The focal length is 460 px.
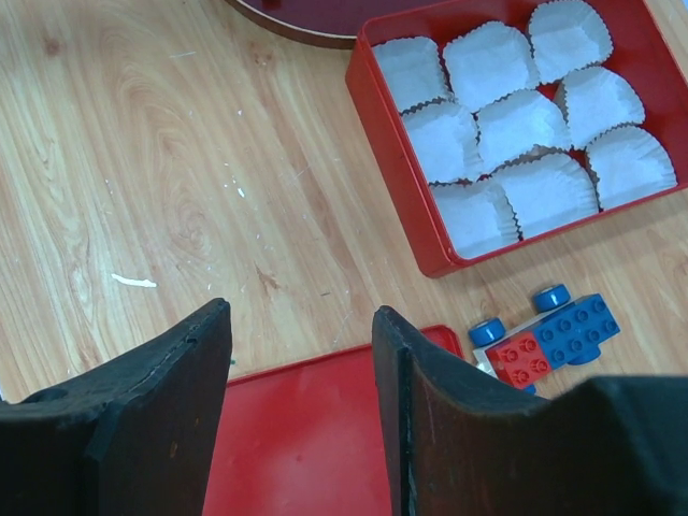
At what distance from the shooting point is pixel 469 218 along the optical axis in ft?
1.285

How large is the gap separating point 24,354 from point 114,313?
6.7cm

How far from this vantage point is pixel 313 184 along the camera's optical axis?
0.379m

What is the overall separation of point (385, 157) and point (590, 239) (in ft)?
0.651

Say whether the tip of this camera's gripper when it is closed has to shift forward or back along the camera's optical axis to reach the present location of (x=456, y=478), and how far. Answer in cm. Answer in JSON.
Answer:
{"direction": "back", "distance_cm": 8.8}

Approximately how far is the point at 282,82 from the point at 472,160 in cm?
17.4

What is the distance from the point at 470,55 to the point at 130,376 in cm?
40.5

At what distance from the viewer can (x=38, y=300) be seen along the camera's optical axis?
1.063ft

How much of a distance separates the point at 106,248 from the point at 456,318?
279 millimetres

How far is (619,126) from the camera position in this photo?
0.419 m

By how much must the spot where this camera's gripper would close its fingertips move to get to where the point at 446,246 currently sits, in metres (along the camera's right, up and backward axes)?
(0.085, 0.025, -0.178)

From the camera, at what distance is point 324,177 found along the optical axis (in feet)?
1.254

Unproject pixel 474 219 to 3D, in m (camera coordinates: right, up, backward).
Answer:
(0.109, 0.032, -0.393)

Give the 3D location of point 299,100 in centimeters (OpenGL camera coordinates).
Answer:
(-3.9, 13.5, -39.2)

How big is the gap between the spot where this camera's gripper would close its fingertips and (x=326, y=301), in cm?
21.4

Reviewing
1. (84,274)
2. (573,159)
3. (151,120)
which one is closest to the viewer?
(84,274)

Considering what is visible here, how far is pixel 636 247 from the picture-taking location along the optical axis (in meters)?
0.421

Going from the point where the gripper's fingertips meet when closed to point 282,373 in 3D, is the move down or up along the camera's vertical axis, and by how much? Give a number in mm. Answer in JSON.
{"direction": "down", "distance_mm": 69}

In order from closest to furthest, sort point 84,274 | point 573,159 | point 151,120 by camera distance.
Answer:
point 84,274 < point 151,120 < point 573,159

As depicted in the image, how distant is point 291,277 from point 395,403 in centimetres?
26.9

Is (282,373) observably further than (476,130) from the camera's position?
No

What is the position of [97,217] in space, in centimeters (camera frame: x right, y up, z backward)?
(-19.0, 3.1, -34.3)

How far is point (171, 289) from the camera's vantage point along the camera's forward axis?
0.343 meters

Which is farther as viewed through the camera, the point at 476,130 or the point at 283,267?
the point at 476,130

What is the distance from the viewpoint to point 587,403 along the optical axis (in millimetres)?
35

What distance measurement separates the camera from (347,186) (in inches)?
15.14
